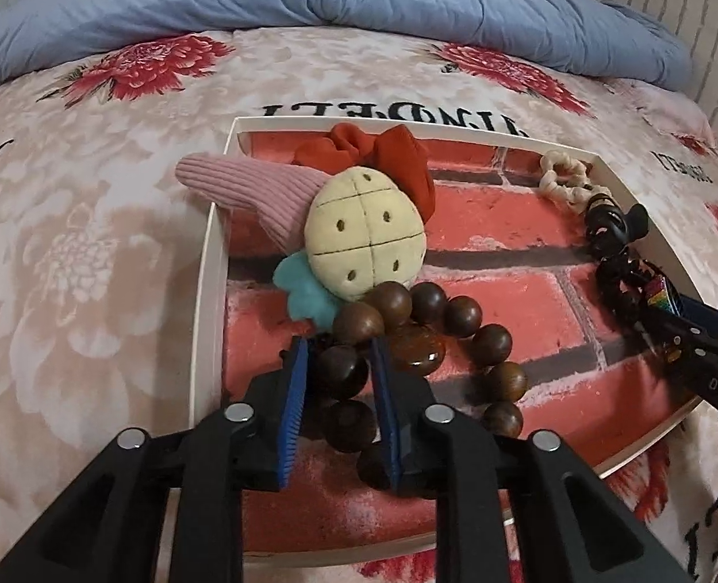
Which lies at a shorter distance from the camera: the blue duvet located at (315,8) or the spot at pixel (473,80)?
spot at pixel (473,80)
Camera distance of the spot at pixel (295,318), in centimetres? Leave out the unit.
14.9
What is the distance between the spot at pixel (311,563) and the white-rimmed tray located at (208,307), measured point to point, in centimetres? Leave out the unit.
10.2
Along the viewing direction, how far away is the spot at pixel (514,231), in centimetres? Leave out the unit.
22.6
